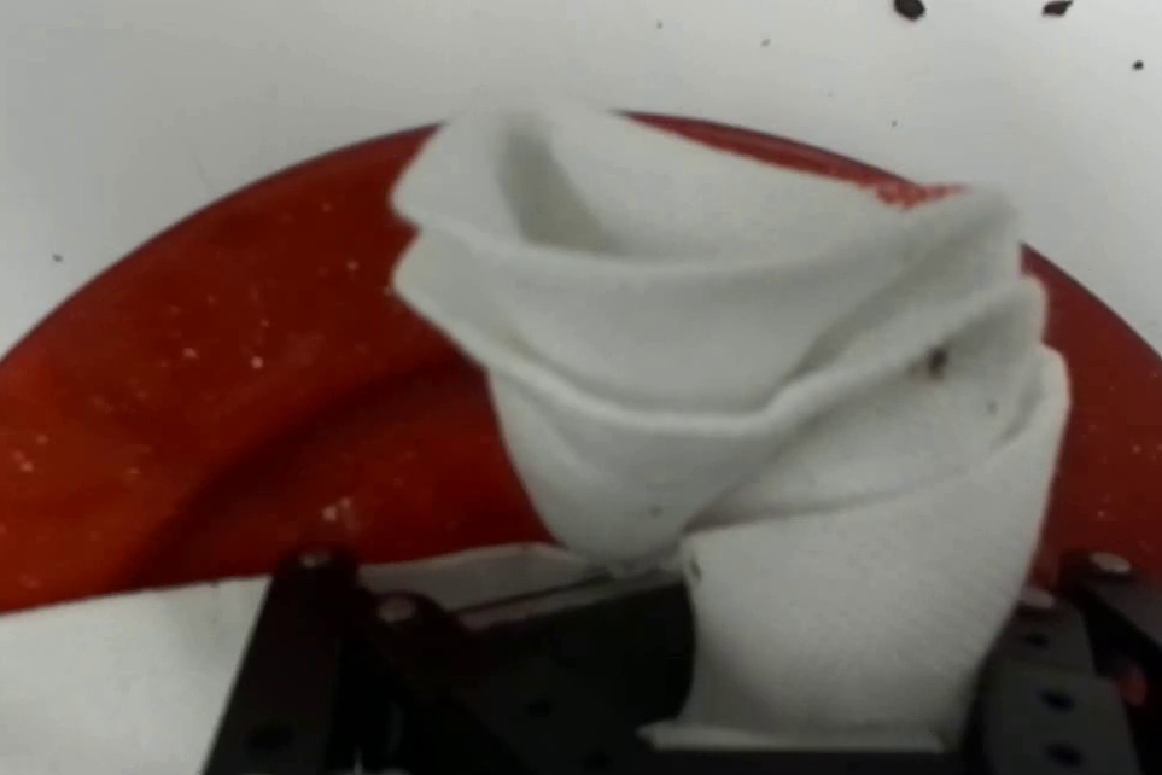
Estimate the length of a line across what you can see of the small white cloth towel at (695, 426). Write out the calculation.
Actual span ≈ 7.7 cm
Opposite edges: (492, 384), (1045, 500)
Span in the image = √((1045 - 492)² + (500 - 384)²) = 565 px
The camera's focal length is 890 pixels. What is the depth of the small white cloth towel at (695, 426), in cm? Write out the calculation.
Depth = focal length × actual span / span in the image = 890 × 7.7 / 565 = 12.1 cm
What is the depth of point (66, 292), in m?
0.174
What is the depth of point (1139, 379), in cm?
14.5
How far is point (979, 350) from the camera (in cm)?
11.8
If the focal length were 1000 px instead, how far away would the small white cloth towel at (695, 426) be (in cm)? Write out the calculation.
Depth = focal length × actual span / span in the image = 1000 × 7.7 / 565 = 13.6 cm
